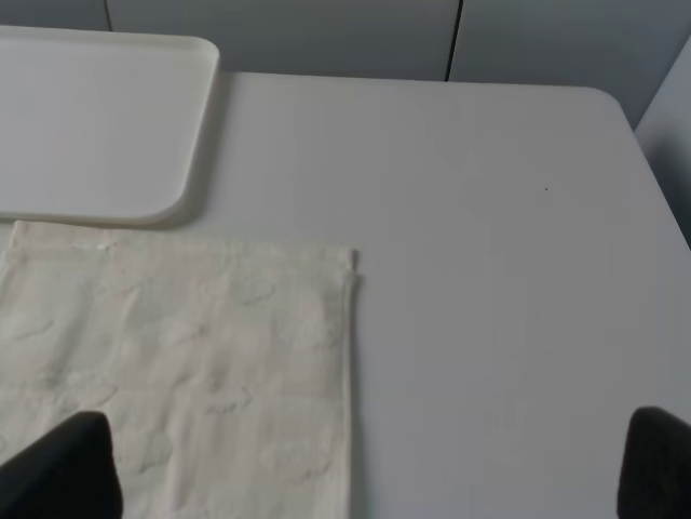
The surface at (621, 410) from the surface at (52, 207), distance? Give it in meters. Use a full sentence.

The straight-line distance between the surface at (621, 410) and the surface at (52, 207) is 0.428 metres.

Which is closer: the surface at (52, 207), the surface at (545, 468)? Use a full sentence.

The nearer to the camera, of the surface at (52, 207) and the surface at (545, 468), is the surface at (545, 468).

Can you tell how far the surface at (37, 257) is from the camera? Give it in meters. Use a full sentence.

Measured from the camera, the surface at (37, 257) is 0.467 metres away.

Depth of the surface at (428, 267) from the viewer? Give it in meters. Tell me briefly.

The surface at (428, 267) sits 0.484 metres from the camera.

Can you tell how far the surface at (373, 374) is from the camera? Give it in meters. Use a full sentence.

The range from the camera to the surface at (373, 374) is 0.419 metres.

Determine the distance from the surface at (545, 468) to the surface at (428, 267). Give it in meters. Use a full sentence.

From the surface at (545, 468) to the surface at (428, 267) it is 0.163 metres.

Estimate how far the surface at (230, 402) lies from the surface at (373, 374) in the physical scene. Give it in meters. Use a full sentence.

Going straight from the surface at (373, 374) to the surface at (230, 402) covers 0.091 metres.

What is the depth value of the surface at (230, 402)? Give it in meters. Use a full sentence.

The distance between the lens and the surface at (230, 402) is 0.397 metres.

